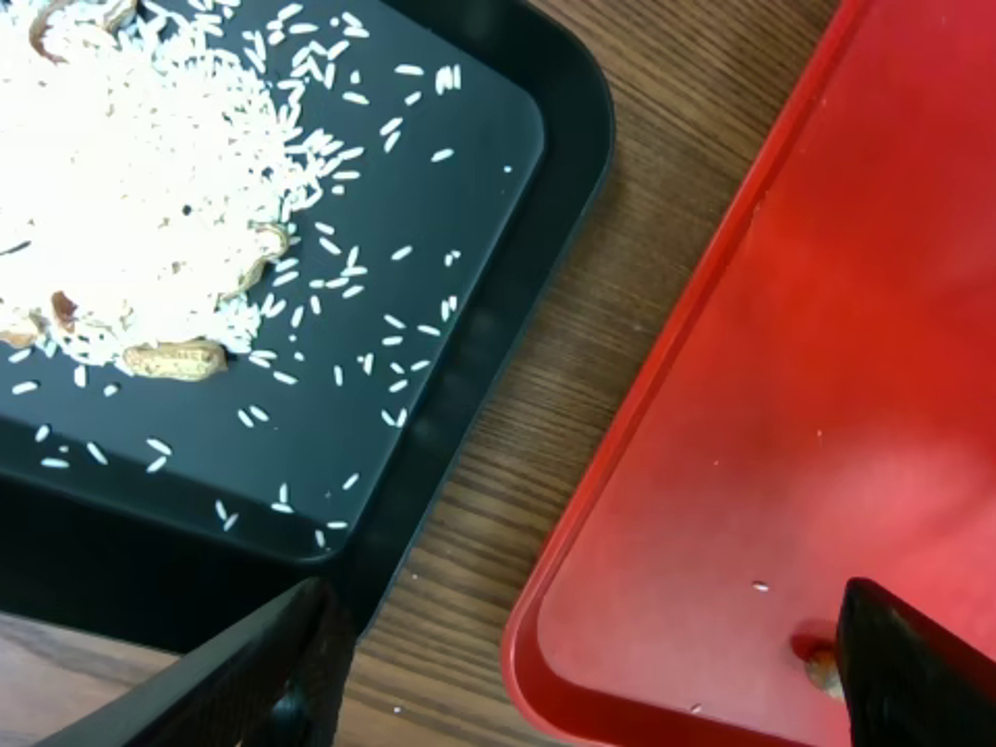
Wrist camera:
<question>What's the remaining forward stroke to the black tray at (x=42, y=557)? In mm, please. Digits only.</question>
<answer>67</answer>
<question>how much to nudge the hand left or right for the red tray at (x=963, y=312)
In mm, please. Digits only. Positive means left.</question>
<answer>-138</answer>
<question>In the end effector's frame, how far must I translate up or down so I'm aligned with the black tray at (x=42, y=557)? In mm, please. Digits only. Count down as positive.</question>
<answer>50</answer>
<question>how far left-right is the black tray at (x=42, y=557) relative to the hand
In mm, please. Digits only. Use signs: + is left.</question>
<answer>147</answer>
